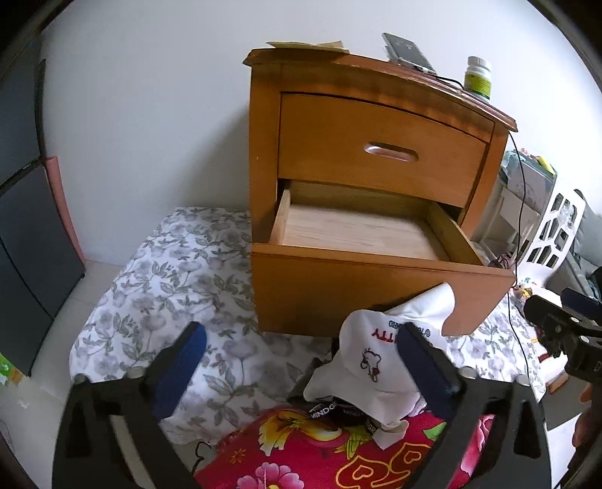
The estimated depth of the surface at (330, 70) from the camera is 9.9 inches.
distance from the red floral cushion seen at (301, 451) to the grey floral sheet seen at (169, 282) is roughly 20.3 inches
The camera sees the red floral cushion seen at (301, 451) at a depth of 6.5 inches.
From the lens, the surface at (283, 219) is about 14.5 inches away.
